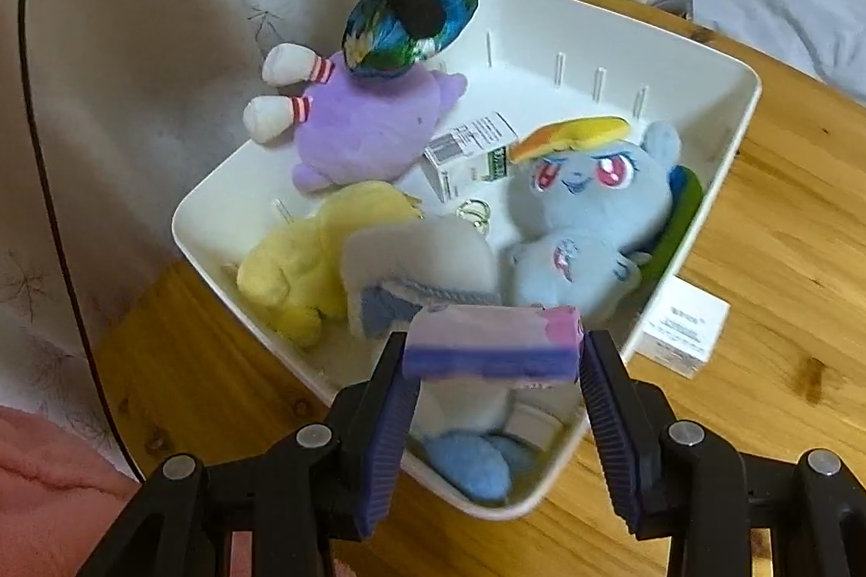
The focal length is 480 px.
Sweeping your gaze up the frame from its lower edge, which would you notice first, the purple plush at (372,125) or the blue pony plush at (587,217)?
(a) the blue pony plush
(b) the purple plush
(a)

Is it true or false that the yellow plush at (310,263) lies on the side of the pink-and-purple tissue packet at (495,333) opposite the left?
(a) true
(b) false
(b)

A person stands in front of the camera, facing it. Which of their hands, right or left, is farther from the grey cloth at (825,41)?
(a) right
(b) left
(a)

